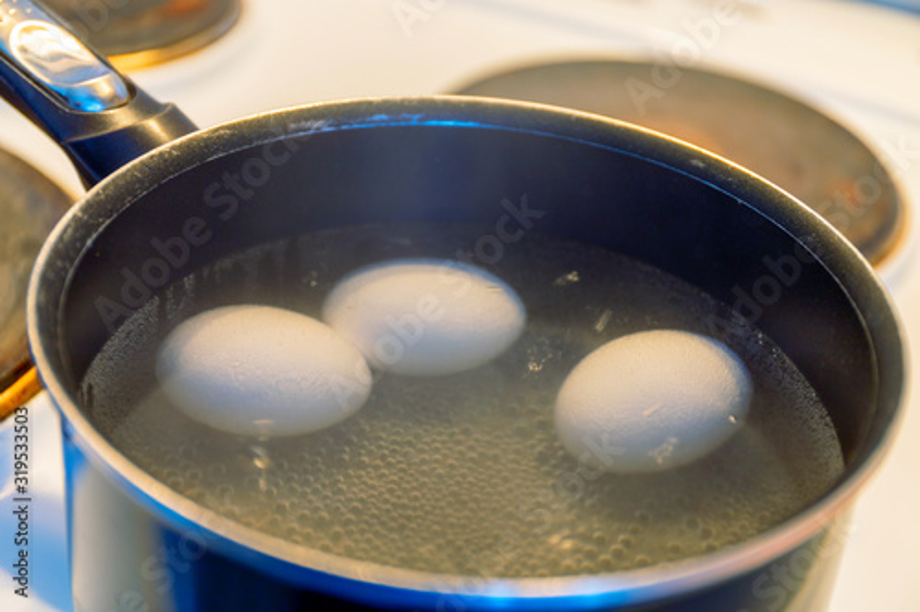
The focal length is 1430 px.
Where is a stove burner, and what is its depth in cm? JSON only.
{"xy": [731, 135], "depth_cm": 48.1}
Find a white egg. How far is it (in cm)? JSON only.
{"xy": [262, 372], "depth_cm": 36.4}
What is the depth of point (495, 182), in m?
0.393
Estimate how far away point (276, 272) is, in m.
0.401
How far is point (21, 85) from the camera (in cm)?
35.0
